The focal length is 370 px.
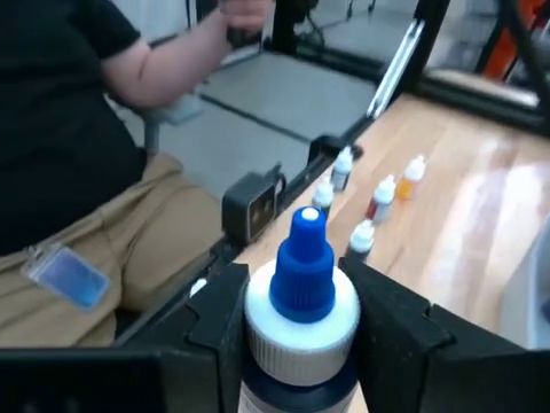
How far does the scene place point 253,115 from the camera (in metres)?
2.189

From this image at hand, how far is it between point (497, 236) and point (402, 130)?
205 millimetres

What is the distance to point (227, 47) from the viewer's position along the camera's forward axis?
640 mm

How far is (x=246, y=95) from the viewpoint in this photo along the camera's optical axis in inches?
93.78

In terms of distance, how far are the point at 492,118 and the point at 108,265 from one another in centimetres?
63.1

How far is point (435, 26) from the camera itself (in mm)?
556

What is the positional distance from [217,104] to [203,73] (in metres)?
1.622

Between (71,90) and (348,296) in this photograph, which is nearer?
(348,296)

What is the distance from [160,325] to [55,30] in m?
0.599

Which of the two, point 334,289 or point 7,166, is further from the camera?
point 7,166

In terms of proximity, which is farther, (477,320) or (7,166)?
(7,166)

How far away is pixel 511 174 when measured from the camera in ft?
1.536

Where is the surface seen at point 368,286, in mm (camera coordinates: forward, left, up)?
(86, -21, -18)

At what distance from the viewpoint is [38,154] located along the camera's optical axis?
19.59 inches

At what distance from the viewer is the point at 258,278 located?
0.302 ft

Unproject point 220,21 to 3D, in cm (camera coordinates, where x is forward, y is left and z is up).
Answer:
(60.5, 9.0, 30.3)

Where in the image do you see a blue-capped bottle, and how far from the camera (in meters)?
[299,301], 0.079 meters

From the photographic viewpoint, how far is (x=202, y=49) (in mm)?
642
